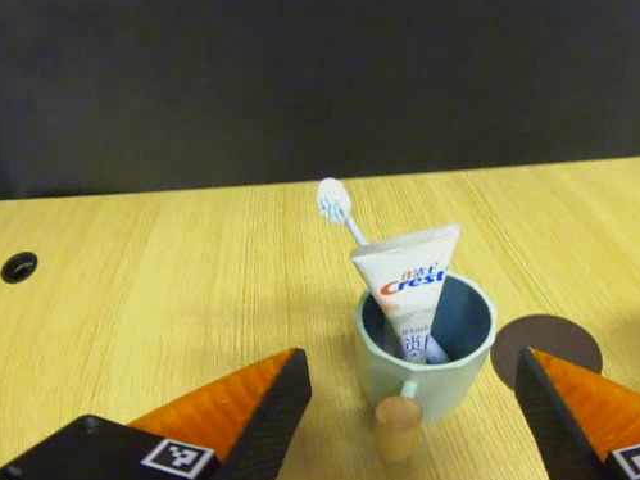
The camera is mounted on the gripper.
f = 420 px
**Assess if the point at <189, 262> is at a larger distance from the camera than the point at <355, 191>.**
no

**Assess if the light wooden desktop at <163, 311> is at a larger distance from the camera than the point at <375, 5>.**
yes

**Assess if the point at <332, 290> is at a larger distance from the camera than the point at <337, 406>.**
yes

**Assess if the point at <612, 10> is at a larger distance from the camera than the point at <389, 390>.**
yes

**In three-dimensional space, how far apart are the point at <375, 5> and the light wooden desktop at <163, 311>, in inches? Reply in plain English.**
It comes to 15.3 inches.

